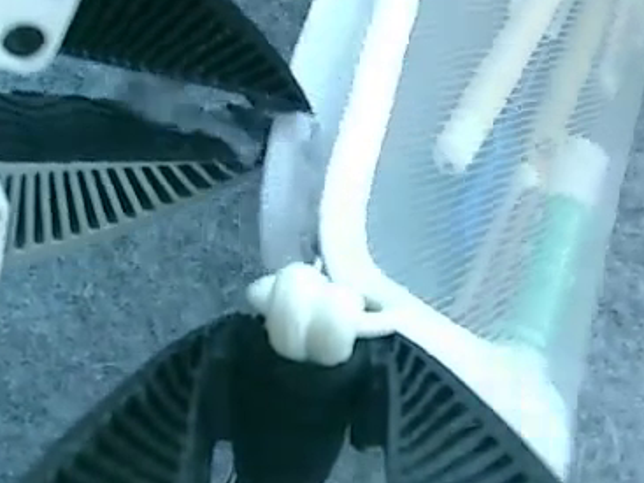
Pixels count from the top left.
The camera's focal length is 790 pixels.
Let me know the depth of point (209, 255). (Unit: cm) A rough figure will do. Maybe 24 centimeters.
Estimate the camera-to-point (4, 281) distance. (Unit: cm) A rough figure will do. 23 centimeters, roughly.
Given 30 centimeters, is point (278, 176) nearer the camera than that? Yes
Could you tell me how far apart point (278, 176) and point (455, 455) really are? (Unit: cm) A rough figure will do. The distance is about 8 centimeters.
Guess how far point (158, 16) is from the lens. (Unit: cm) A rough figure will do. The depth is 13 centimeters.
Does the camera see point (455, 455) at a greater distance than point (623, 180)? No
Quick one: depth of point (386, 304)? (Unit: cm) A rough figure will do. Looks like 13 centimeters.
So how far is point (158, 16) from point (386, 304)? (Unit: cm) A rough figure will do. I get 6 centimeters.
